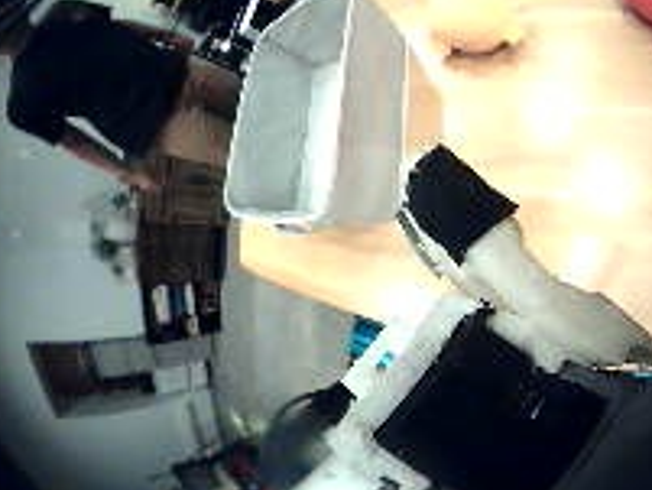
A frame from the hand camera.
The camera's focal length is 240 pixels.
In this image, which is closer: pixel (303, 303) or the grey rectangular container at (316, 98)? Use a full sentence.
Of pixel (303, 303) and the grey rectangular container at (316, 98), the camera is closer to the grey rectangular container at (316, 98).

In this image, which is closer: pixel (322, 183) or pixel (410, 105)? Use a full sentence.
Of pixel (322, 183) and pixel (410, 105), the camera is closer to pixel (410, 105).

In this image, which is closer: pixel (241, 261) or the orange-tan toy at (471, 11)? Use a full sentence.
Of pixel (241, 261) and the orange-tan toy at (471, 11), the camera is closer to the orange-tan toy at (471, 11).

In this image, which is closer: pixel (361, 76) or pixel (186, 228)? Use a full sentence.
Of pixel (361, 76) and pixel (186, 228), the camera is closer to pixel (361, 76).

